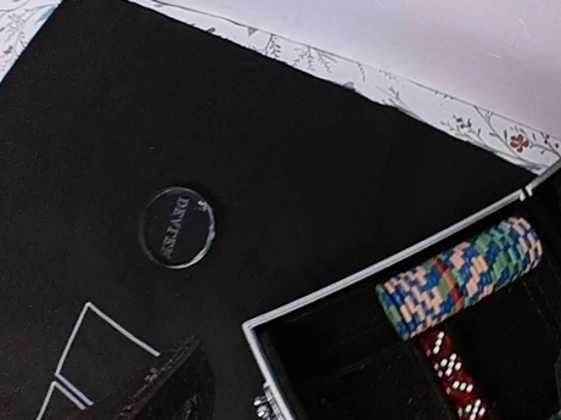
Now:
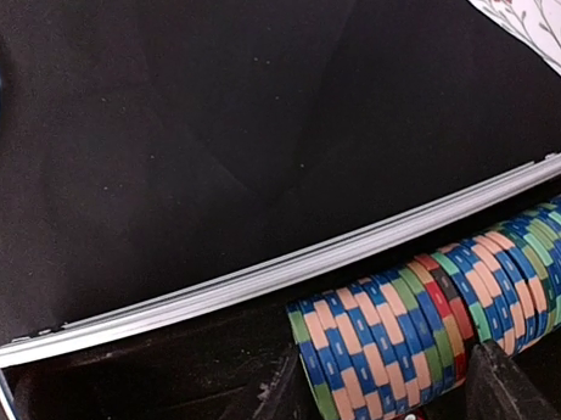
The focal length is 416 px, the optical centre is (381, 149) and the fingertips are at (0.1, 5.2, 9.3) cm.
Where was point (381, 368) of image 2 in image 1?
[419, 295]
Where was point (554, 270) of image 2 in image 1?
[489, 253]
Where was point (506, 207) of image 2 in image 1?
[471, 231]
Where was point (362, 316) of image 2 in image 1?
[408, 278]
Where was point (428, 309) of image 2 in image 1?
[436, 272]
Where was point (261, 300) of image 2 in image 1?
[363, 280]
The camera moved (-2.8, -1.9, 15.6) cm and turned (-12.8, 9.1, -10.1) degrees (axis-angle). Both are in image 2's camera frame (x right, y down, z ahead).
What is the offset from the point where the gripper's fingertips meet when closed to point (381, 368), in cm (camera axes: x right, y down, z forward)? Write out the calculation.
In image 1: (419, 295)
Lens distortion: significant, but it mostly cancels in the depth
Without the rotation = (419, 295) rotated by (12.8, -9.1, 10.1) degrees = (336, 196)
Disparity in y = 196 - 368 = -172 px
Pixels from centre = 196 - 149 = 47 px
Depth = (focal length · move down - pixels from centre · move ahead) / disparity = (416 · (-1.9) - 47 · 15.6) / (-172) = (-790.4 - 733.2) / (-172) = -1523.6 / (-172) = 8.9 cm
Right of the camera ≈ 0.0 cm
Down from the camera ≈ 5.1 cm
Offset = (right, down, depth) - fingertips = (0.0, 5.1, 8.9) - (0.1, 5.2, 9.3) = (-0.1, -0.1, -0.4) cm
Between the fingers? yes
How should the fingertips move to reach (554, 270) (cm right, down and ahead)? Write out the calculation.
In image 1: (489, 253)
Lens distortion: significant, but it mostly cancels in the depth
Without the rotation = (489, 253) rotated by (12.8, -9.1, 10.1) degrees = (408, 167)
Disparity in x = 408 - 554 = -146 px
Pixels from centre = 408 - 381 = 27 px
Depth = (focal length · move right - pixels from centre · move ahead) / disparity = (416 · (-2.8) - 27 · 15.6) / (-146) = (-1164.8 - 421.2) / (-146) = -1586 / (-146) = 10.9 cm
Right of the camera ≈ 4.9 cm
Down from the camera ≈ 3.5 cm
Offset = (right, down, depth) - fingertips = (4.9, 3.5, 10.9) - (0.1, 5.2, 9.3) = (4.8, -1.7, 1.6) cm
Between the fingers? no
